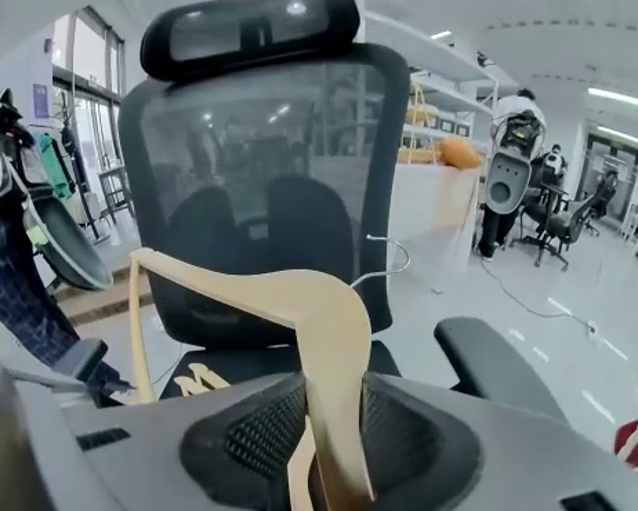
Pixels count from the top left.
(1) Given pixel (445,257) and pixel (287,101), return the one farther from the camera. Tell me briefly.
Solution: Between pixel (445,257) and pixel (287,101), the greater distance from the camera belongs to pixel (445,257).
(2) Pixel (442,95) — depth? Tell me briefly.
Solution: Pixel (442,95) sits 166.6cm from the camera.
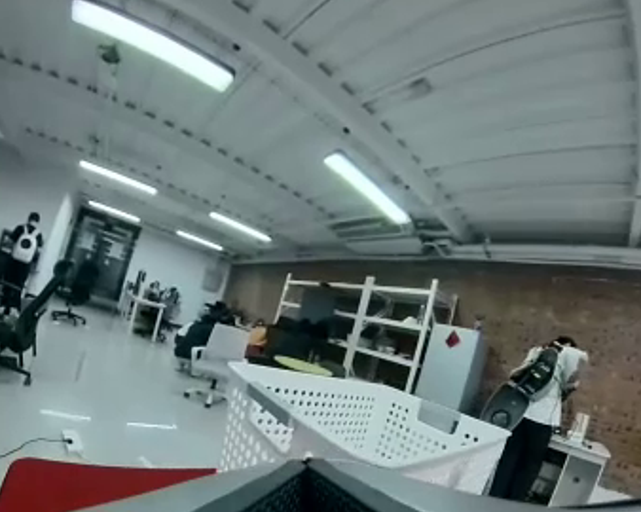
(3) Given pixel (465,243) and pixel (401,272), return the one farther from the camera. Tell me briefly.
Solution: Between pixel (465,243) and pixel (401,272), the greater distance from the camera belongs to pixel (401,272).
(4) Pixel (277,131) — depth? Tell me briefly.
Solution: Pixel (277,131) sits 298.9cm from the camera.
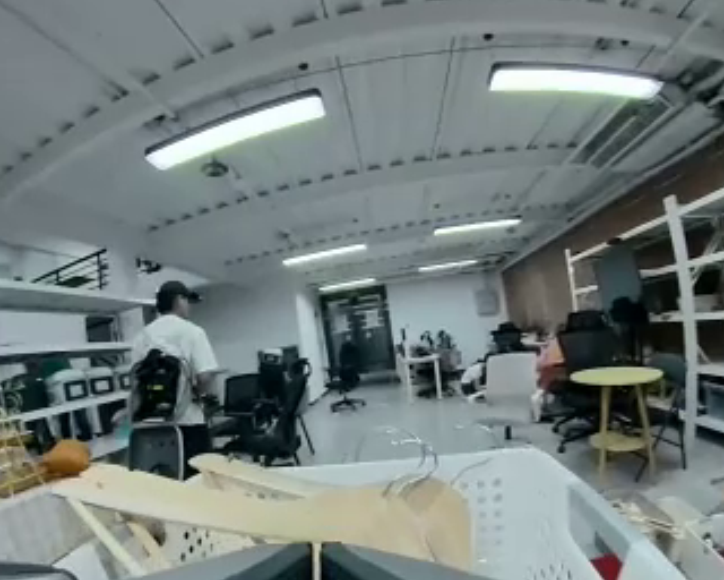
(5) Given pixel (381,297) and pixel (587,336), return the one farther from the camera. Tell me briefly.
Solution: Between pixel (381,297) and pixel (587,336), the greater distance from the camera belongs to pixel (381,297).
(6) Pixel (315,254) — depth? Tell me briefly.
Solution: Pixel (315,254) sits 497.9cm from the camera.
